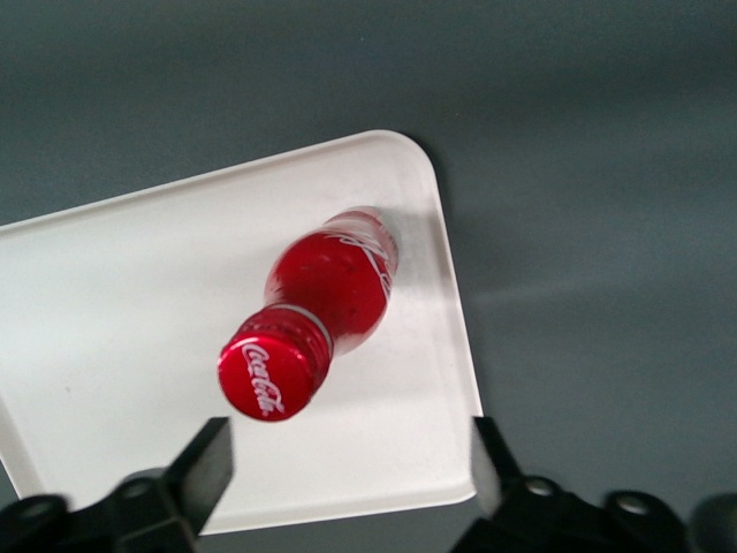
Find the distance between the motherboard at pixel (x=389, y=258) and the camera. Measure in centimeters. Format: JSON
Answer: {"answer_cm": null}
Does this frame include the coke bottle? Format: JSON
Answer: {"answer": true}
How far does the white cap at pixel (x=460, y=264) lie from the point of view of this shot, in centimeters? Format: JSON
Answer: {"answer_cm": null}
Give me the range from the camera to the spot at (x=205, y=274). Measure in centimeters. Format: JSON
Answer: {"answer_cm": 30.5}
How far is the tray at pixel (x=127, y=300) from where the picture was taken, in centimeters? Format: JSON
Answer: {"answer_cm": 31.4}
